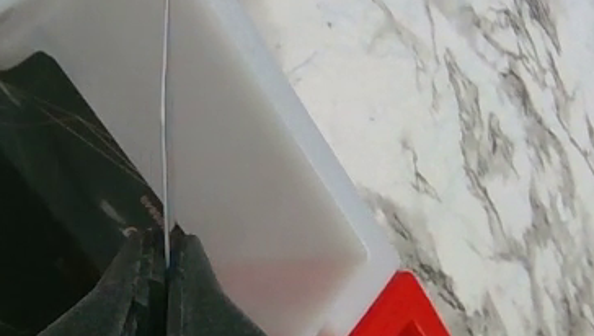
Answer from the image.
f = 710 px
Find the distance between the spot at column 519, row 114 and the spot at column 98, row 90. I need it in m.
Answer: 0.245
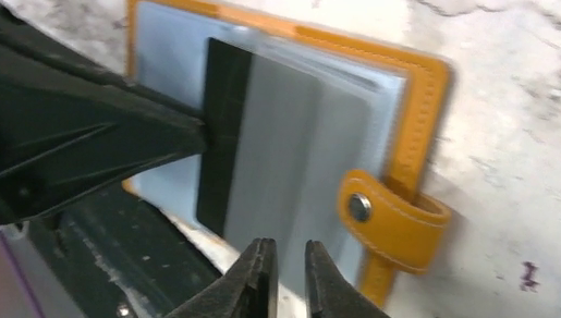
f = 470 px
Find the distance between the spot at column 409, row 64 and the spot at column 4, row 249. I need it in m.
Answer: 0.401
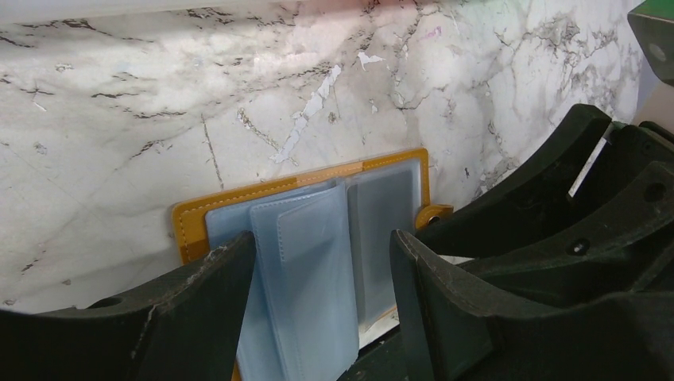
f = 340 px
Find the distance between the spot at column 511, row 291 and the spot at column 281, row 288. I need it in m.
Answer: 0.112
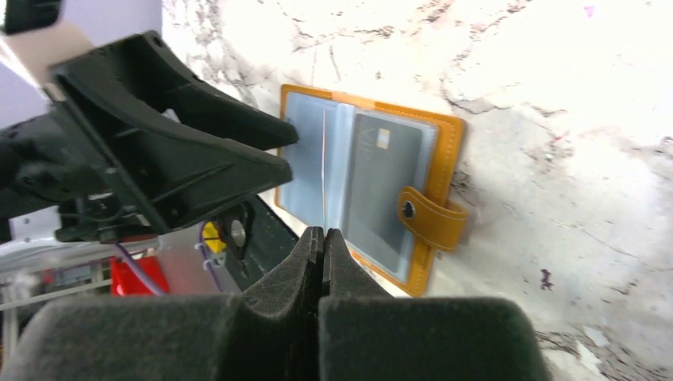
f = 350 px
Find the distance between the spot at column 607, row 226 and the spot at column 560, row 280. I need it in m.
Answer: 0.029
